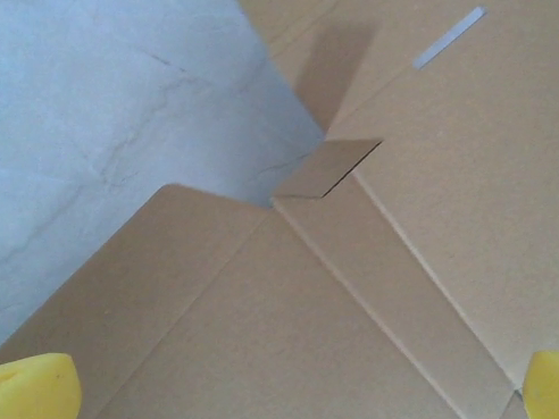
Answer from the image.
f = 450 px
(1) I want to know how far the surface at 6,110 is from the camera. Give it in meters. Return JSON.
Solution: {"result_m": 0.185}
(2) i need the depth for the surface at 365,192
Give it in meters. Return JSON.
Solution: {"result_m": 0.204}
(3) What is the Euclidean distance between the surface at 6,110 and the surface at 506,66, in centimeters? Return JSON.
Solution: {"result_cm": 21.9}
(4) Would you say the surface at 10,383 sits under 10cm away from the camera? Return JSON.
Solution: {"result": true}
